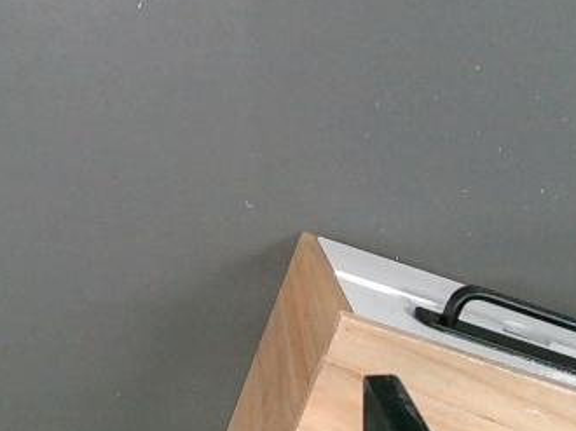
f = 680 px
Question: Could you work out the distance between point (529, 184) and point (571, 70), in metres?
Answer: Estimated: 0.108 m.

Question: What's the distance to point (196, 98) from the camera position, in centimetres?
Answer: Looks like 59.9 cm.

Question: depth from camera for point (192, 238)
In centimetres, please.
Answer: 62.8 cm.

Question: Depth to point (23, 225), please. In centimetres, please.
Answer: 60.9 cm.

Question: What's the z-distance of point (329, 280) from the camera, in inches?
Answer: 20.0 in from the camera.

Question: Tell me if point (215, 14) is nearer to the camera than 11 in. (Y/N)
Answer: N.

